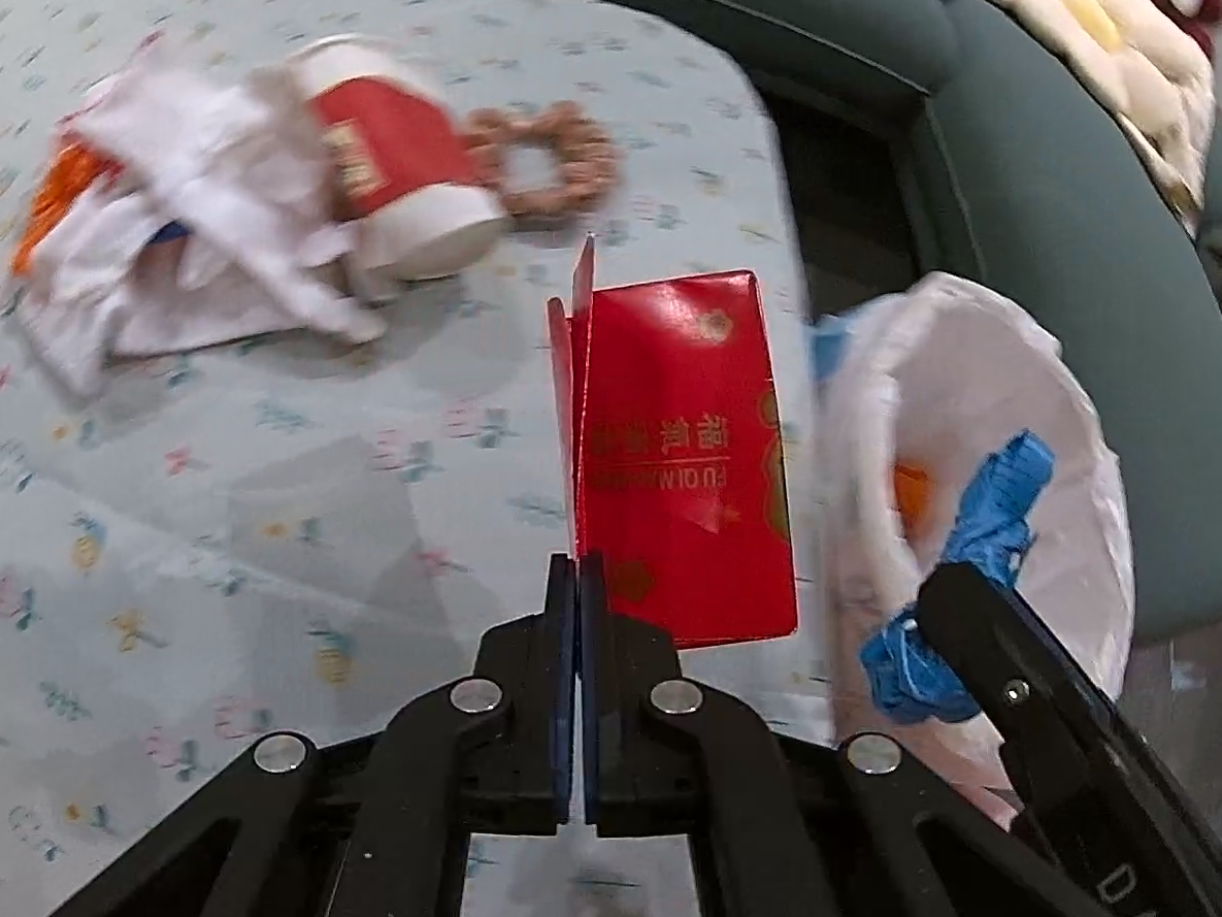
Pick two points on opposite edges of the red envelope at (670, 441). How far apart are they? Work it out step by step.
Real span ≈ 8.7 cm
Opposite edges: (654, 282), (691, 646)
Span in the image = √((691 − 654)² + (646 − 282)²) = 366 px
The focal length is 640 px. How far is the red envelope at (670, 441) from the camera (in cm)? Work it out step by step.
Distance from the camera = focal length × real span / span in the image = 640 × 8.7 / 366 = 15.2 cm
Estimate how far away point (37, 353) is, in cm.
18.3
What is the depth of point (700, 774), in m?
0.065
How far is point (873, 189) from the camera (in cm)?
105.7
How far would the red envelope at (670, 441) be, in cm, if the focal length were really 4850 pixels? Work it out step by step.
Distance from the camera = focal length × real span / span in the image = 4850 × 8.7 / 366 = 115.3 cm
